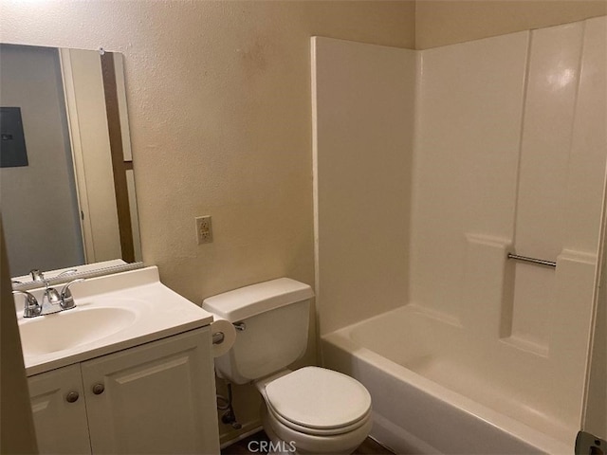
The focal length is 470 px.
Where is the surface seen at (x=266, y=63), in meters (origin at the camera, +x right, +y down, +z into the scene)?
(-0.15, -0.69, 1.98)

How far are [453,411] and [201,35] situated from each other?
1.73m

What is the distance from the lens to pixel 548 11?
1.98m

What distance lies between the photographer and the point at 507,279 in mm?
2256

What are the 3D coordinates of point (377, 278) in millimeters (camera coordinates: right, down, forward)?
(403, 275, 2541)

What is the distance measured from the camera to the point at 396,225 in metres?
2.58

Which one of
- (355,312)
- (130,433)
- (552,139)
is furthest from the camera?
(355,312)

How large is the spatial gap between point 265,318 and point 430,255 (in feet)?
3.63

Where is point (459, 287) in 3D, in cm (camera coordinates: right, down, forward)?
(82, 32, 245)

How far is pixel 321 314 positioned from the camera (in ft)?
7.60

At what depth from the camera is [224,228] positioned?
1.98 m

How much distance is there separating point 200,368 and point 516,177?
1.63 meters

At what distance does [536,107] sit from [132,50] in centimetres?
169

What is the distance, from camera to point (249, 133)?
198 cm

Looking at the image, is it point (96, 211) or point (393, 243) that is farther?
point (393, 243)

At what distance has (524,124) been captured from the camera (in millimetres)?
2117

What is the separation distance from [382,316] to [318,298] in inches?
18.7

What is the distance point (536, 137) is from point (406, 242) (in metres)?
0.87

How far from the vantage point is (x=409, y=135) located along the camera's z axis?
254 cm

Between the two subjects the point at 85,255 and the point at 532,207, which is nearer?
the point at 85,255

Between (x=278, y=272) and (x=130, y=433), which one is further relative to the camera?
(x=278, y=272)

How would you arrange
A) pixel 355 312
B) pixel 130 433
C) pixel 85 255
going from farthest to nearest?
pixel 355 312 > pixel 85 255 > pixel 130 433

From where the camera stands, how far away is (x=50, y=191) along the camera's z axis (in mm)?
1590
